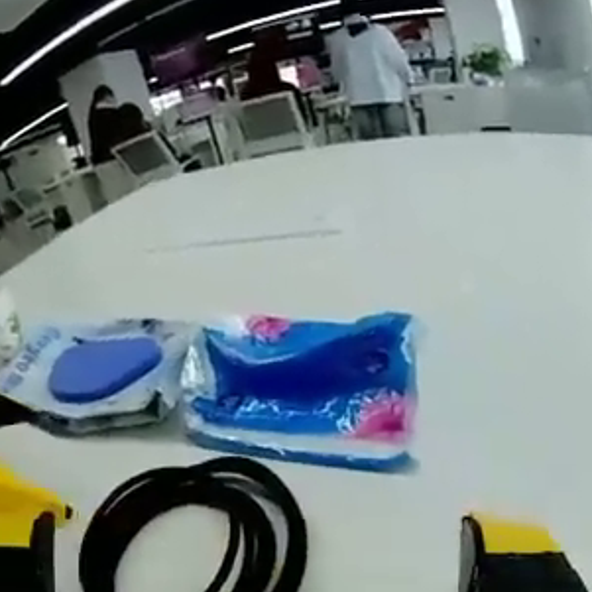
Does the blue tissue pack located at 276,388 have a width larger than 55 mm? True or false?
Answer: true
